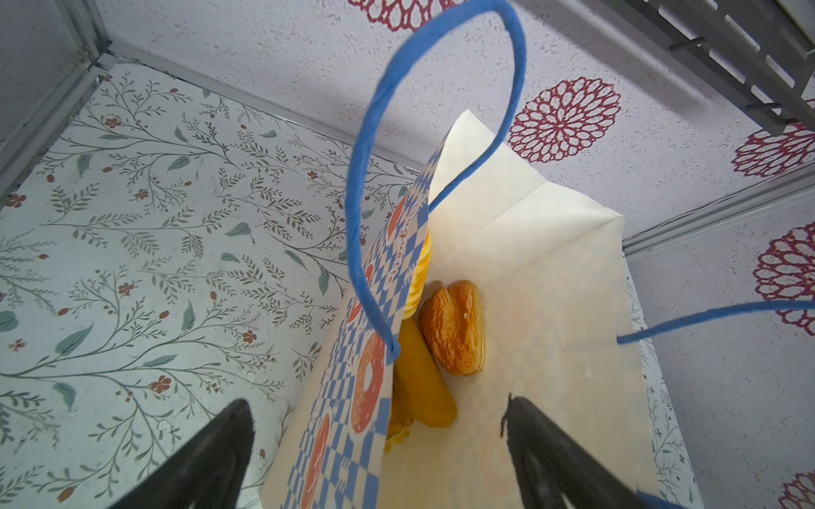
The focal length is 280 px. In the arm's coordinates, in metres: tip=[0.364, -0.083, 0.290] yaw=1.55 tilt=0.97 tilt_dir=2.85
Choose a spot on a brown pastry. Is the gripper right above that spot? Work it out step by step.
Brown pastry: at (451, 315)
Spot straight below the gripper: (290, 406)
Error right in the picture ≈ 0.162 m
Error up in the picture ≈ 0.089 m
Picture right, in the arm's axes = (cos(yaw), sin(yaw)) = (cos(1.55), sin(1.55)) = (0.021, 1.000)
Picture up, in the arm's axes = (-sin(yaw), cos(yaw)) = (-1.000, 0.021)
Move = error right × picture right + error up × picture up = 0.162 × (0.021, 1.000) + 0.089 × (-1.000, 0.021) = (-0.086, 0.164) m
Target = tip + move = (0.364, -0.083) + (-0.086, 0.164) = (0.278, 0.081) m
Distance to move = √((-0.086)² + 0.164²) = 0.185 m
Lined up (within 0.02 m)? 0.185 ≥ 0.02, so no
